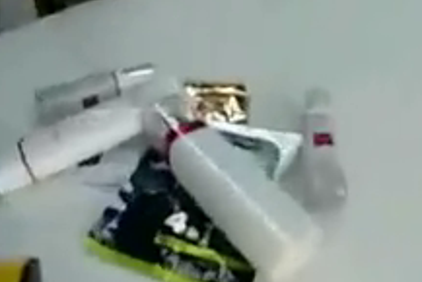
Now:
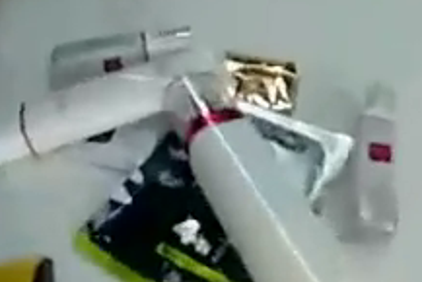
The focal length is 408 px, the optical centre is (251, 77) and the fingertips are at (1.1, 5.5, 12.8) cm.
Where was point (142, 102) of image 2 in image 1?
[124, 125]
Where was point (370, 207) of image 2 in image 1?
[321, 179]
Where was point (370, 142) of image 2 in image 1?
[314, 133]
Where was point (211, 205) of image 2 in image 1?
[194, 199]
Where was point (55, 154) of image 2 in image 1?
[53, 179]
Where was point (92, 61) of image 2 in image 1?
[71, 100]
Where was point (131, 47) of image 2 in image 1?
[104, 85]
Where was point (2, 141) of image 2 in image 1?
[6, 171]
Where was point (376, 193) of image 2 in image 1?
[324, 168]
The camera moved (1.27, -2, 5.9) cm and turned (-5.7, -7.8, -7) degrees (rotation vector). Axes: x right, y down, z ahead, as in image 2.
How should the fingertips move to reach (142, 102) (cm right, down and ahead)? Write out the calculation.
In image 1: (124, 125)
Lens distortion: too large to triangulate
Depth ~ 27.1 cm
Right of the camera ~ -7.4 cm
Down from the camera ~ 1.7 cm
Offset = (right, down, depth) - fingertips = (-7.4, 1.7, 27.1) - (1.1, 5.5, 12.8) = (-8.5, -3.8, 14.3) cm
Would closing now pinch that exact spot? no
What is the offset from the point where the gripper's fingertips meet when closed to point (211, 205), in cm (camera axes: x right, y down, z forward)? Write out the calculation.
In image 1: (194, 199)
Lens distortion: small
Corrected for the turn = (194, 199) rotated by (5.7, 7.8, 7) degrees = (239, 151)
Shift in y = 151 - 205 = -54 px
Pixels from centre = 151 - 77 = 74 px
Depth = (focal length * move down - pixels from centre * move ahead) / shift = (408 * (-2) - 74 * 5.9) / (-54) = (-816 - 436.6) / (-54) = -1252.6 / (-54) = 23.2 cm
Right of the camera ~ -2.4 cm
Down from the camera ~ 7.5 cm
Offset = (right, down, depth) - fingertips = (-2.4, 7.5, 23.2) - (1.1, 5.5, 12.8) = (-3.5, 2.0, 10.4) cm
Would closing now pinch that exact spot? no
